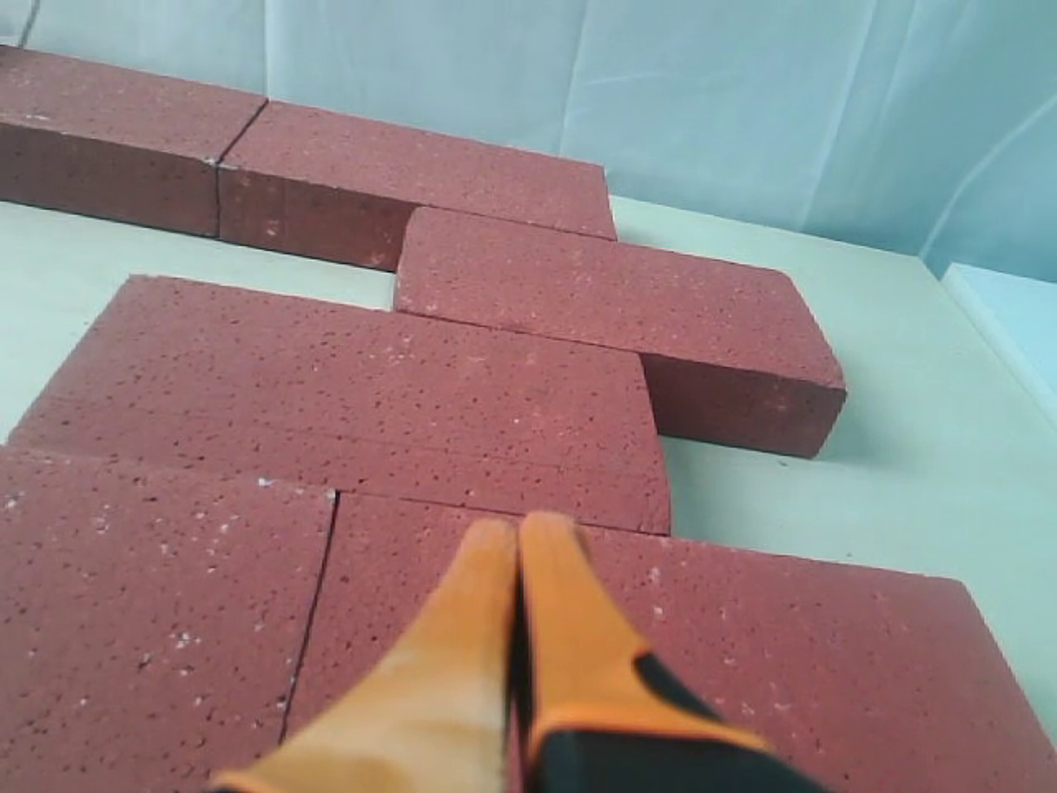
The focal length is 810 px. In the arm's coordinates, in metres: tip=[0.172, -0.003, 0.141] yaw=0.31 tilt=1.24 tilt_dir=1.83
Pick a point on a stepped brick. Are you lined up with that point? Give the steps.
Stepped brick: at (628, 313)
Going straight down, the gripper lands: below the image
Error right in the image ≈ 0.084 m
Error up in the image ≈ 0.278 m
Image right, in the arm's axes = (cos(yaw), sin(yaw)) = (cos(0.31), sin(0.31)) = (0.952, 0.305)
Image up, in the arm's axes = (-sin(yaw), cos(yaw)) = (-0.305, 0.952)
Move = error right · image right + error up · image up = 0.084 · (0.952, 0.305) + 0.278 · (-0.305, 0.952) = (-0.005, 0.290) m
Goal = tip + move = (0.172, -0.003) + (-0.005, 0.290) = (0.167, 0.287) m
Length of the move = √((-0.005)² + 0.290²) = 0.290 m
Lined up (within 0.02 m)? 0.290 ≥ 0.02, so no
